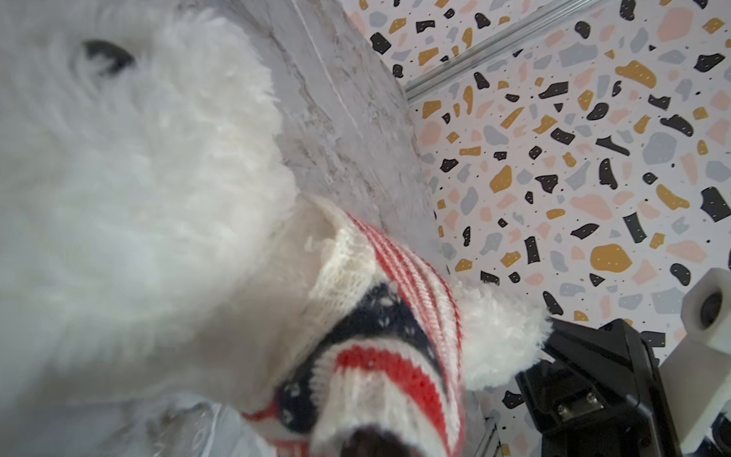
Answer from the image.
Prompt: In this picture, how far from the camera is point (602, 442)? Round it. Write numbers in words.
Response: Nineteen centimetres.

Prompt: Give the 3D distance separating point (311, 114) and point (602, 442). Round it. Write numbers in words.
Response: Thirty-six centimetres.

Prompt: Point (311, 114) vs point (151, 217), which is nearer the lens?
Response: Point (151, 217).

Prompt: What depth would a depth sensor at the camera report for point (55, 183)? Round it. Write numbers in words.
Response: Six centimetres.

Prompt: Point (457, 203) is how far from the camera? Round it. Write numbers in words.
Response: Seventy-seven centimetres.

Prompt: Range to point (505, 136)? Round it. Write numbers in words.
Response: Seventy-five centimetres.

